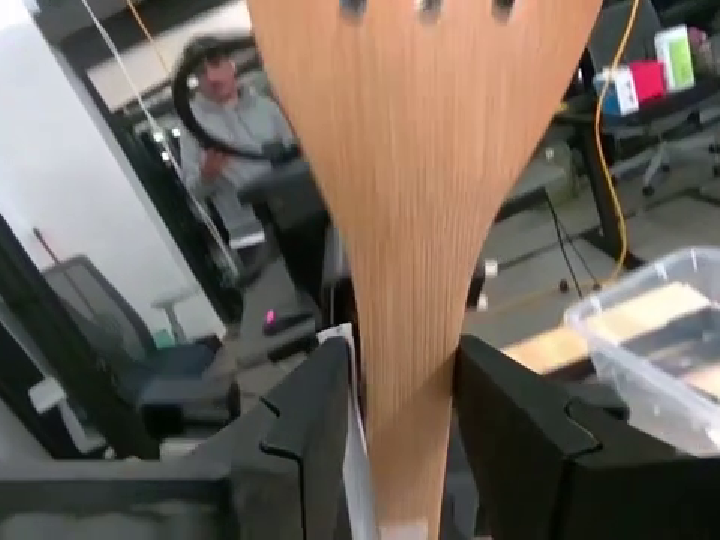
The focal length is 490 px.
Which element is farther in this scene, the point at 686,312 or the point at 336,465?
the point at 686,312

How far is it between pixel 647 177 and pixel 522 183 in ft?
8.050

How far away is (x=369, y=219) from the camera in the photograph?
9.2 cm

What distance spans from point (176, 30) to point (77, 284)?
208.6cm

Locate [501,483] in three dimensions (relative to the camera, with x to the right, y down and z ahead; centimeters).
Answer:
(2.3, 3.5, 7.8)

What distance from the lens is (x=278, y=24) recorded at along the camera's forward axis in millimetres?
82

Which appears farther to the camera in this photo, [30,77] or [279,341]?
[30,77]

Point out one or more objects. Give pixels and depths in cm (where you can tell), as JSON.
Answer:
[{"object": "turner", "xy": [410, 179], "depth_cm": 9.0}, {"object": "person", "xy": [225, 90]}]

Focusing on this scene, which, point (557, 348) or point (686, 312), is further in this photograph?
point (557, 348)

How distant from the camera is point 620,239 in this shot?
90.68 inches

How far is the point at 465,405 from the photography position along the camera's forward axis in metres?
0.093

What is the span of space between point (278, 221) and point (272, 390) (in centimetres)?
16.7

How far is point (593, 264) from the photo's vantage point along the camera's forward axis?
2.471m

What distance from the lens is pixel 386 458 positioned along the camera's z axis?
0.108 m

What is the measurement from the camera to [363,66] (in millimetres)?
84

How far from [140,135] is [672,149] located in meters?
3.713

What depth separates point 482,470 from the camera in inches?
3.43

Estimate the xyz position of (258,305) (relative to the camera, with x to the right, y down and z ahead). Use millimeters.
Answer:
(-253, 88, 1219)
